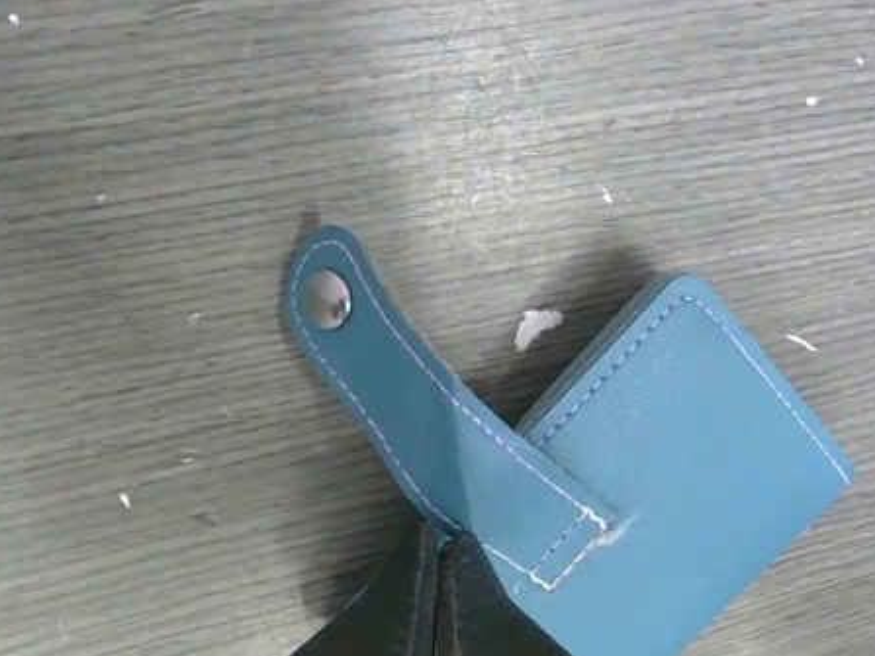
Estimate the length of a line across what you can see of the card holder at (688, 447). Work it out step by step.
True size: about 5.9 cm
Opposite edges: (425, 514), (664, 278)
Size in pixels = sqrt((664 - 425)^2 + (514 - 278)^2) = 336 px
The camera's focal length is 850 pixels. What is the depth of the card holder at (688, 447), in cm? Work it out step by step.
Depth = focal length * true size / size in pixels = 850 * 5.9 / 336 = 14.9 cm
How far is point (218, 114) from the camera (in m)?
0.13
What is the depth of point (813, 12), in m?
0.15
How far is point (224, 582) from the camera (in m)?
0.17
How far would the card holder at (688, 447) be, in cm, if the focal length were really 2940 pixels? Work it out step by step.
Depth = focal length * true size / size in pixels = 2940 * 5.9 / 336 = 51.6 cm
